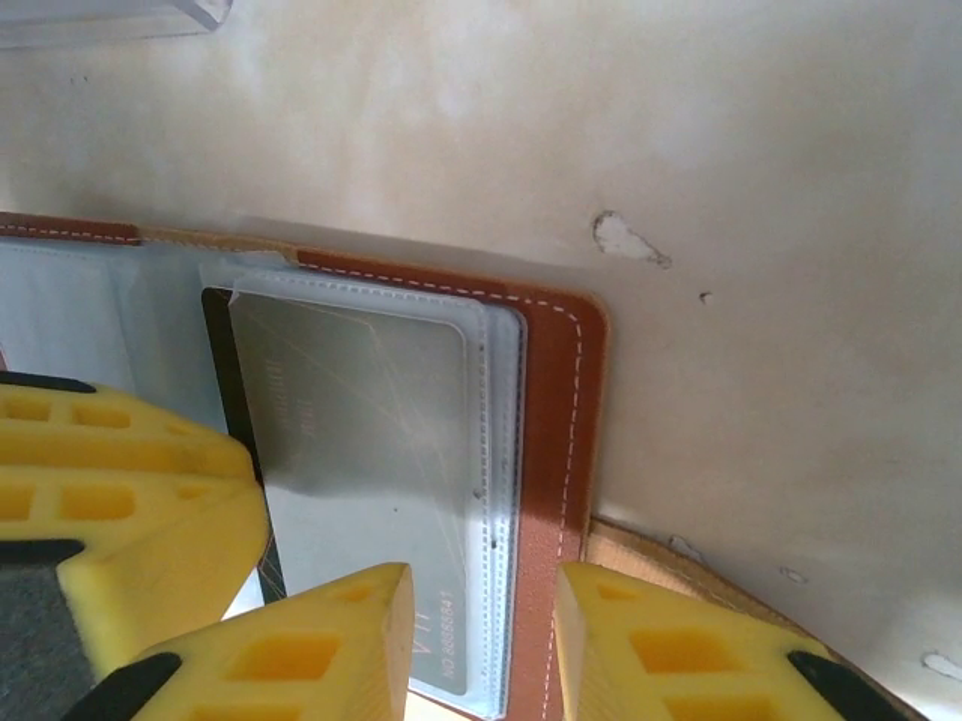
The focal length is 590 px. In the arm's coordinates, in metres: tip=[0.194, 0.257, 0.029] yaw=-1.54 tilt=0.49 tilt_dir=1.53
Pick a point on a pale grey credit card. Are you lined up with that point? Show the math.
Pale grey credit card: pixel (358, 404)
Going straight down, the gripper lands at: (521, 538)
Offset right in the picture ≈ -0.029 m
Offset up in the picture ≈ 0.022 m
Picture right, in the arm's axes = (cos(yaw), sin(yaw)) = (cos(-1.54), sin(-1.54)) = (0.031, -1.000)
Picture up, in the arm's axes = (-sin(yaw), cos(yaw)) = (1.000, 0.031)
Move = offset right × picture right + offset up × picture up = -0.029 × (0.031, -1.000) + 0.022 × (1.000, 0.031) = (0.021, 0.030) m
New position = tip + move = (0.194, 0.257) + (0.021, 0.030) = (0.215, 0.287) m
Length of the move = √(0.021² + 0.030²) = 0.037 m
Lined up (within 0.02 m)? 0.037 ≥ 0.02, so no
